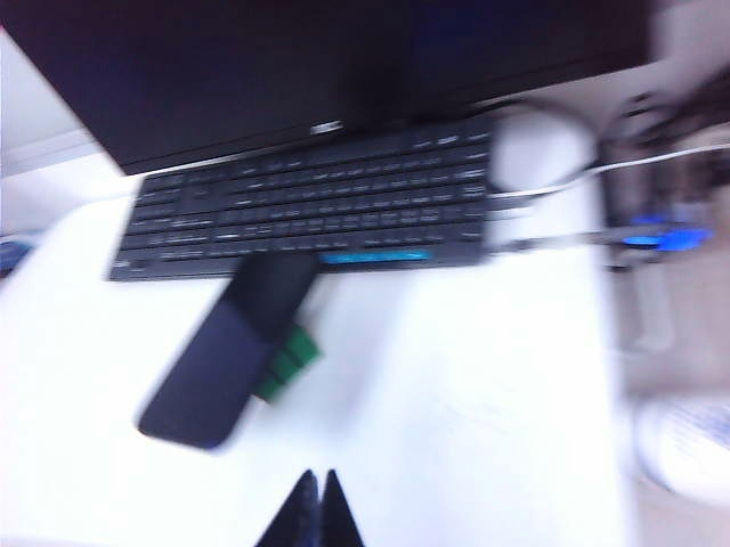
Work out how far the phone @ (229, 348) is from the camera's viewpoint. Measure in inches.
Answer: 14.5 inches
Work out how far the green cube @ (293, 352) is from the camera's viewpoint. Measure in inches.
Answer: 15.7 inches
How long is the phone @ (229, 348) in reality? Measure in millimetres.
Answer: 163 millimetres
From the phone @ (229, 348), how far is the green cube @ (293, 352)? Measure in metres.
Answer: 0.052 metres
